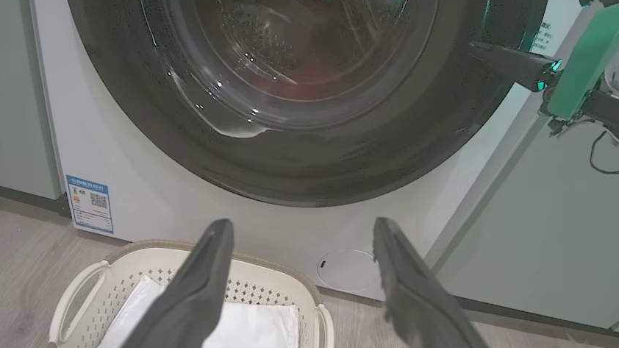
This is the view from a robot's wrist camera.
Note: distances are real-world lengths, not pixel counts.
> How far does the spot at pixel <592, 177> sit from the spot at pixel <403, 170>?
The distance is about 28.2 cm.
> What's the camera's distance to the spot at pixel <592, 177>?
Somewhere near 49.5 cm.
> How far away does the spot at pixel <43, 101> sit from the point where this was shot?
51.4 cm from the camera.
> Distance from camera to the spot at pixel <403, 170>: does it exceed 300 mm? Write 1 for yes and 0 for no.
1
